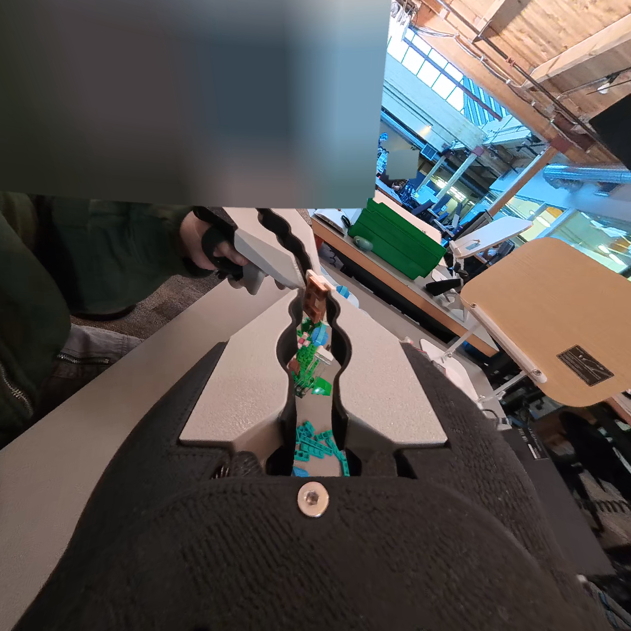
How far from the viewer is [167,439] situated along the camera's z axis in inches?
2.55

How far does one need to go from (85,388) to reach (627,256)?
7.04 meters

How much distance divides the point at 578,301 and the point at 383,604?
0.71m

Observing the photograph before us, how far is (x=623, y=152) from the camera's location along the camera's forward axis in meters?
0.61

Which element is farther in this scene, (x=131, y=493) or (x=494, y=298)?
(x=494, y=298)

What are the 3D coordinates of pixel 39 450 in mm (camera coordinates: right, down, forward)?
(-210, 103, 202)

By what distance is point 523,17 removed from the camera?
378.8cm

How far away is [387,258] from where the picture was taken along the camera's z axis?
0.83 meters

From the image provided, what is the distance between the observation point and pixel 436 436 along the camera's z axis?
65 mm

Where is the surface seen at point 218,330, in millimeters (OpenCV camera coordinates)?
(-139, 21, 379)

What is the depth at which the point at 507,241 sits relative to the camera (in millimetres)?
2820

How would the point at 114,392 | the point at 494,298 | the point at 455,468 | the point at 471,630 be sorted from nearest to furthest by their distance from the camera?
the point at 471,630 → the point at 455,468 → the point at 114,392 → the point at 494,298

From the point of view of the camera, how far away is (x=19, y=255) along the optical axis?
192 mm

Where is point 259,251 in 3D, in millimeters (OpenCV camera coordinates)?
(-36, -42, 172)

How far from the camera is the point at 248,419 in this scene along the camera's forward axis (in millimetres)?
69

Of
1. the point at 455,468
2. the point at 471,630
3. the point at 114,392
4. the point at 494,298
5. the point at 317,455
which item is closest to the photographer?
the point at 471,630

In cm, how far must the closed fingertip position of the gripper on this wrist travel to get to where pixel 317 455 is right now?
24.9

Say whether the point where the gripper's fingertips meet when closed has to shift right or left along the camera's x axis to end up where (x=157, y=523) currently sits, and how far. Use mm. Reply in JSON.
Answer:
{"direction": "left", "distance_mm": 28}

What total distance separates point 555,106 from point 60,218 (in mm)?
6995

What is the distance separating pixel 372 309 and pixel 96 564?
705 millimetres

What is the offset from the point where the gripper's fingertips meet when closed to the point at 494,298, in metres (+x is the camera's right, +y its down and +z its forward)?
(0.423, -0.027, 0.473)

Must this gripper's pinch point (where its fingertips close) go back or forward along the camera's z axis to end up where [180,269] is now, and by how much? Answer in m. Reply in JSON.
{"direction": "forward", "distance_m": 0.134}

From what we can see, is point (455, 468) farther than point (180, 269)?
No

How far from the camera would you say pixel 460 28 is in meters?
4.40

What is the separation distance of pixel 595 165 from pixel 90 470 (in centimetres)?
709.1

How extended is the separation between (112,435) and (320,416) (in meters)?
0.23

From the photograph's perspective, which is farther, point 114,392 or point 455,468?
point 114,392
